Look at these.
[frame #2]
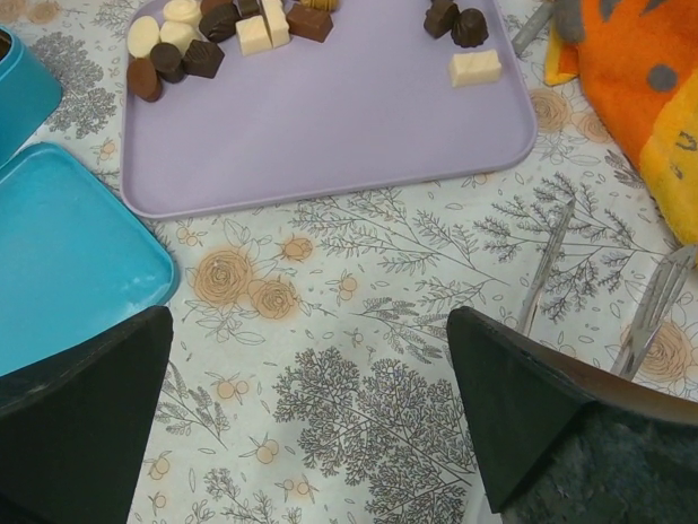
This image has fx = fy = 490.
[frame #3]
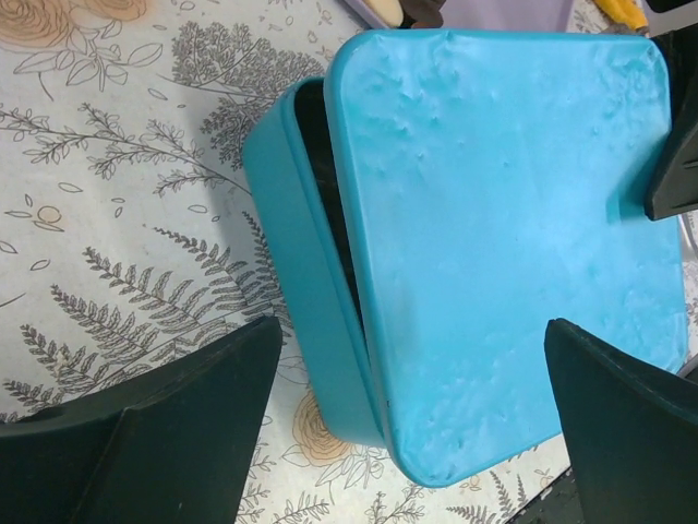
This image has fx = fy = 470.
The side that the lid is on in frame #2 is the left.
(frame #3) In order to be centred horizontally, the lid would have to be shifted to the left.
